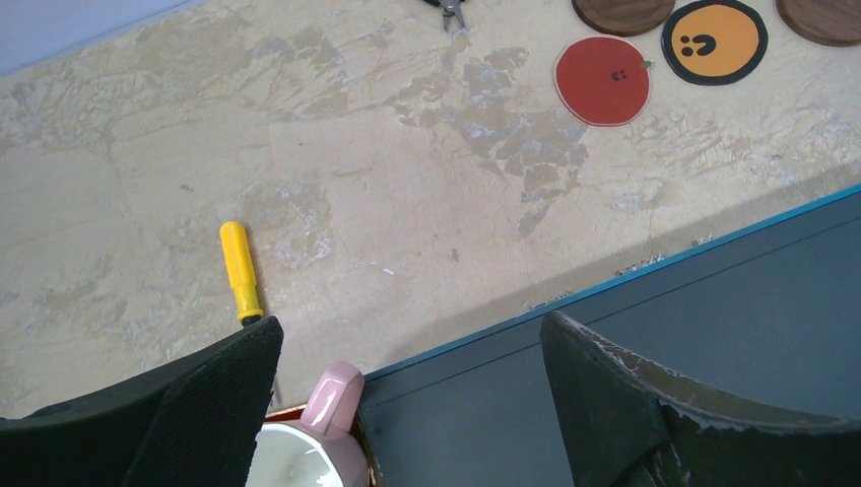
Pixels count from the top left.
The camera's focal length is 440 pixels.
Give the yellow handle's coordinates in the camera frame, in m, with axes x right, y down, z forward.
(-0.159, -0.007, 0.342)

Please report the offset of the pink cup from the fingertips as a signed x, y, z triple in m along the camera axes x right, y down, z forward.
(-0.073, 0.092, 0.087)

